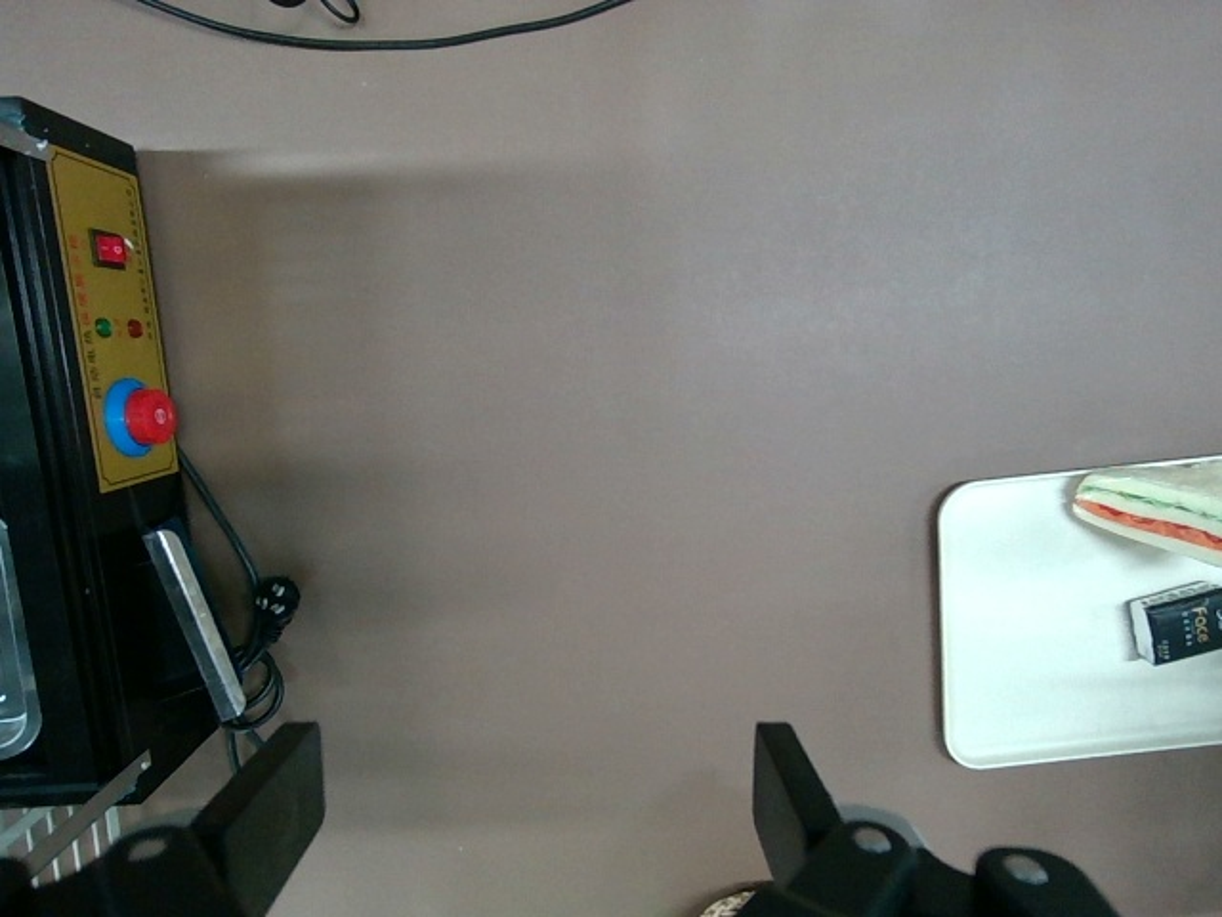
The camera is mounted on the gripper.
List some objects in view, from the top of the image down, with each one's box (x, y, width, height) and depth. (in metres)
1. sandwich: [1071, 460, 151, 105], 0.530 m
2. white rectangular tray: [938, 472, 284, 296], 0.632 m

